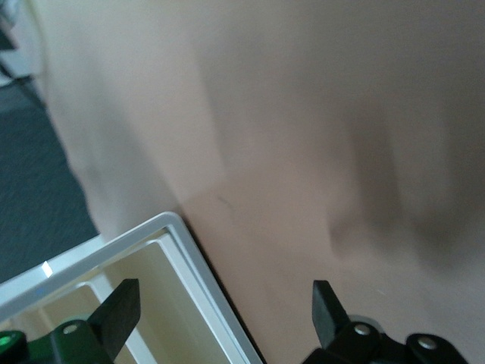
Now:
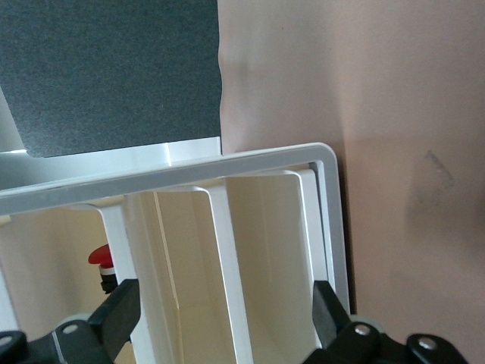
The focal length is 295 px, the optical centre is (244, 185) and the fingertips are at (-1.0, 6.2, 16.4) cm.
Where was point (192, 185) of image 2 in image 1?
[75, 283]
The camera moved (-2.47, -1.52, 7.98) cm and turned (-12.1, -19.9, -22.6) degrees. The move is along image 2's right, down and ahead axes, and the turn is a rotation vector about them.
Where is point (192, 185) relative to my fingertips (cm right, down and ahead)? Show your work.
In image 1: (75, 283)
Lens distortion: small
Corrected for the turn = (75, 283) rotated by (12.1, 19.9, 22.6) degrees = (184, 168)
Shift in y = 168 - 185 = -17 px
Pixels from centre = 168 - 185 = -17 px
Depth = (focal length × move down - pixels from centre × move ahead) / shift = (295 × (-1.52) - (-17) × 7.98) / (-17) = (-448.4 - (-135.66)) / (-17) = -312.74 / (-17) = 18.4 cm
Right of the camera = (x - centre x) × depth / focal length = (192 - 244) × 18.4 / 295 = -3.2 cm
Down from the camera = (y - centre y) × depth / focal length = (185 - 185) × 18.4 / 295 = 0.0 cm
Offset = (right, down, depth) - fingertips = (-3.2, 0.0, 18.4) - (-1.0, 6.2, 16.4) = (-2.2, -6.2, 2.0) cm
Is that point where the fingertips would close? no
